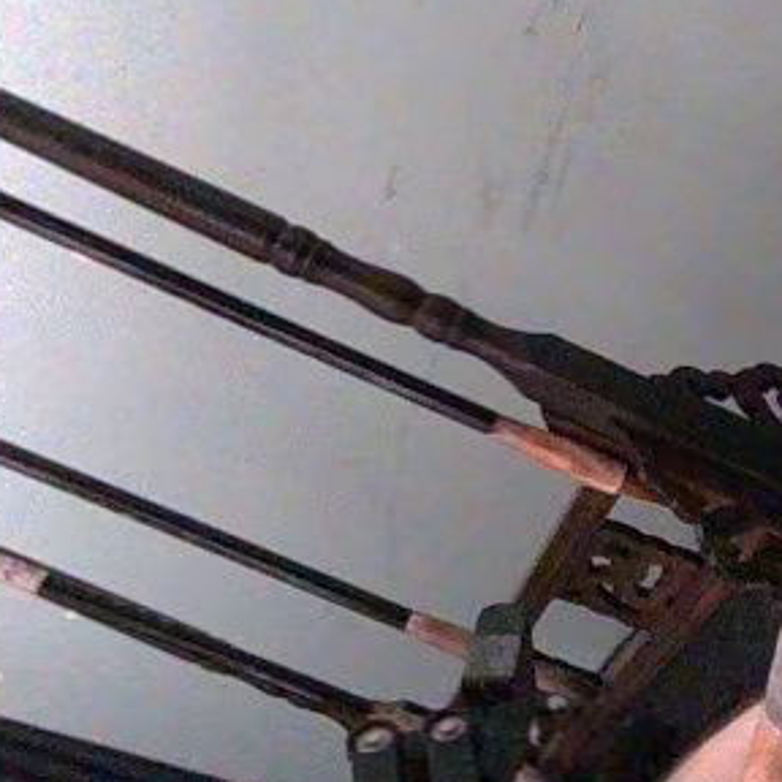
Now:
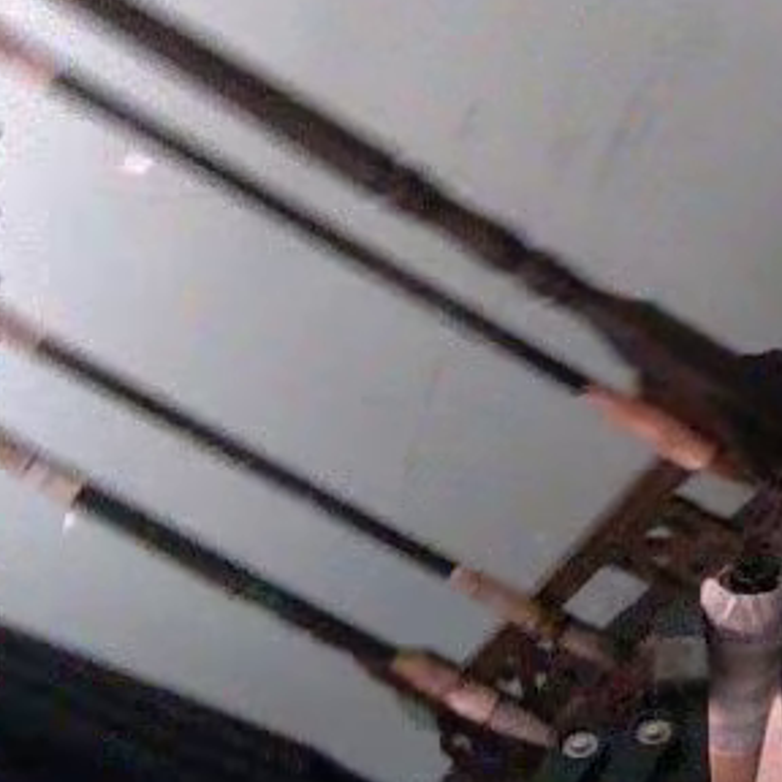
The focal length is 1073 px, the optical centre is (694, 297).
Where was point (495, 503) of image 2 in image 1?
[475, 553]
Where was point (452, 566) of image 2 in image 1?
[406, 616]
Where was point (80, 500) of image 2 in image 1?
[43, 592]
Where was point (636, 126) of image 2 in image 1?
[552, 165]
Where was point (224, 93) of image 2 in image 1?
[106, 178]
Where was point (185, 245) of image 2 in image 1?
[136, 331]
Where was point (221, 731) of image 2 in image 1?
out of view
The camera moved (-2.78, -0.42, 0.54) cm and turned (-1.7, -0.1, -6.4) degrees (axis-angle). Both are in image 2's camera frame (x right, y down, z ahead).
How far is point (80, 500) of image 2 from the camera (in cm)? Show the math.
Same point in image 1: (43, 592)
Lens distortion: too large to triangulate
Depth ~ 40.3 cm
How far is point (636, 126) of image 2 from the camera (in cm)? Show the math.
Same point in image 1: (552, 165)
Lens distortion: small
Corrected for the turn = (552, 165) rotated by (1.7, 0.1, 6.4) degrees = (571, 118)
Disparity in x = 571 - 636 = -65 px
Pixels from centre = 571 - 694 = -123 px
Depth = (focal length * move right - pixels from centre * move ahead) / disparity = (1073 * (-2.78) - (-123) * 0.54) / (-65) = (-2982.94 - (-66.42)) / (-65) = -2916.52 / (-65) = 44.9 cm
